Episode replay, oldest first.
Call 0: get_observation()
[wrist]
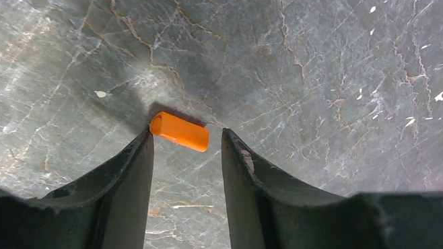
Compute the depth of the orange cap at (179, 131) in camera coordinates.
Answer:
14.6 cm
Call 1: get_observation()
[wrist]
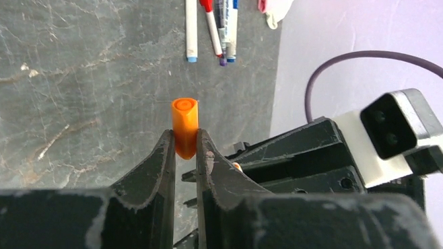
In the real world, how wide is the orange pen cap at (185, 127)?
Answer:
1.2 cm
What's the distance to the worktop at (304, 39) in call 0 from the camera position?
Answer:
13.8 cm
